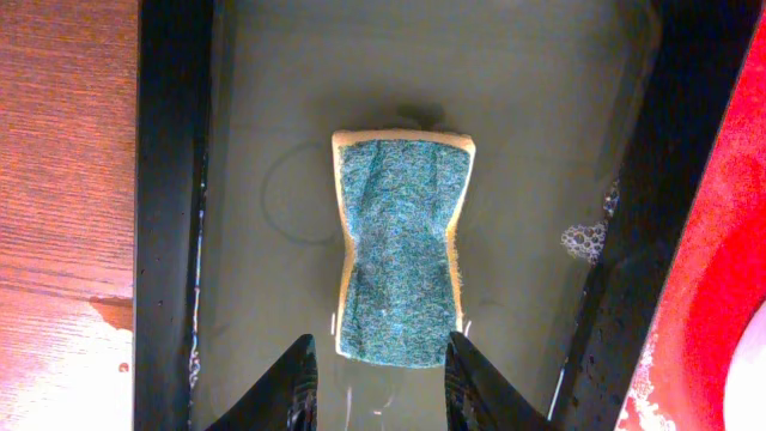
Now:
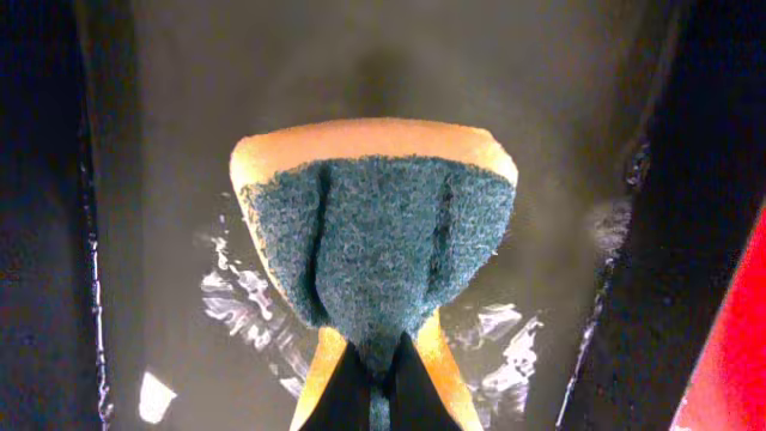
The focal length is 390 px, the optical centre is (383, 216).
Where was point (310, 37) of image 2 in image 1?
[372, 96]
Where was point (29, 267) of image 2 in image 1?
[166, 250]
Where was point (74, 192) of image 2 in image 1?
[195, 199]
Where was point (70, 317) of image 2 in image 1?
[181, 291]
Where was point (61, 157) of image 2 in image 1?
[191, 174]
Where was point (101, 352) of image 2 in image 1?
[195, 322]
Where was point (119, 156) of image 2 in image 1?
[227, 174]
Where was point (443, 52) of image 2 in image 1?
[467, 109]
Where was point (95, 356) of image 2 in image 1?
[191, 324]
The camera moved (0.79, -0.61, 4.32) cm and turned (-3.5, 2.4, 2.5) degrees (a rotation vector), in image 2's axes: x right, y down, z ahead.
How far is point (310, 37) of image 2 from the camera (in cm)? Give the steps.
In image 1: (372, 96)
Lens distortion: small
Corrected for the turn = (372, 96) rotated by (3.5, -2.4, -2.5) degrees = (349, 70)
Shift in x = 349 - 310 = 39 px
Pixels from centre = 349 - 383 = -34 px
Depth = (focal length * move right - pixels from centre * move ahead) / shift = (390 * 0.79 - (-34) * 4.32) / 39 = (308.1 - (-146.88)) / 39 = 454.98 / 39 = 11.7 cm
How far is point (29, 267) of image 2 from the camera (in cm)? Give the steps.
In image 1: (166, 250)
Lens distortion: small
Corrected for the turn = (166, 250) rotated by (3.5, -2.4, -2.5) degrees = (146, 237)
Shift in x = 146 - 29 = 117 px
Pixels from centre = 146 - 383 = -237 px
Depth = (focal length * move right - pixels from centre * move ahead) / shift = (390 * 0.79 - (-237) * 4.32) / 117 = (308.1 - (-1023.84)) / 117 = 1331.94 / 117 = 11.4 cm
